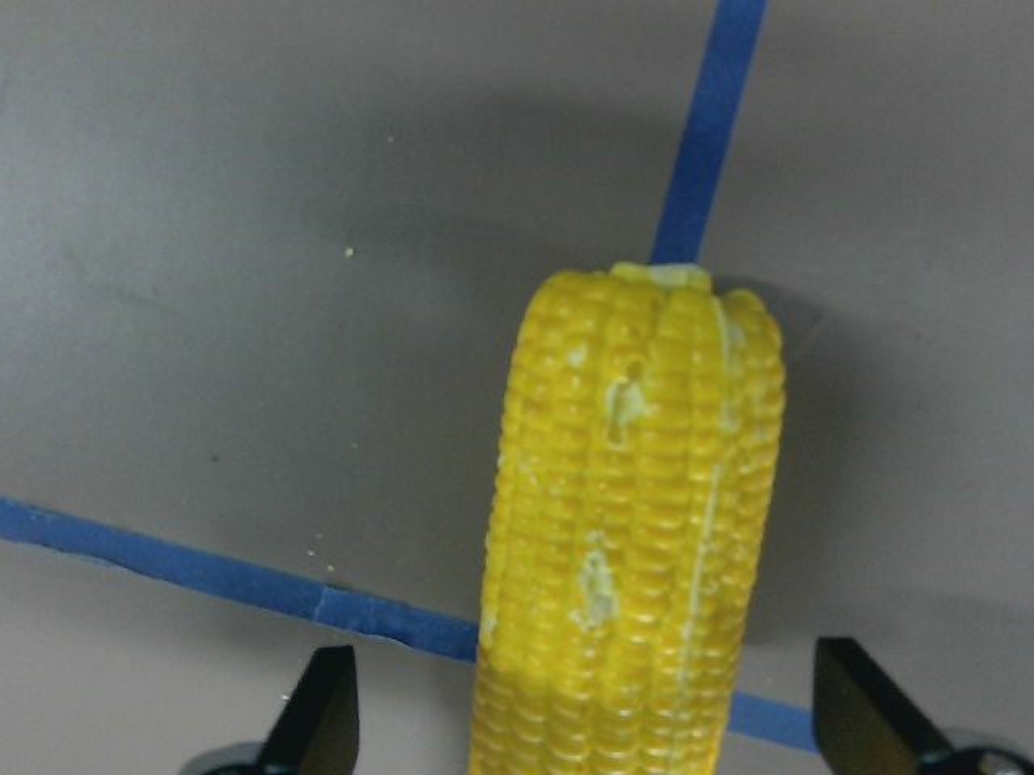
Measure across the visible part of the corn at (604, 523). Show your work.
True size ≈ 4.8 cm
Edges: (493, 509), (761, 543)
Size in pixels = √((761 - 493)² + (543 - 509)²) = 270 px
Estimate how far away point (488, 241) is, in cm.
16.3
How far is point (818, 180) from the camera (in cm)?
15.8
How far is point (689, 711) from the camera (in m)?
0.13
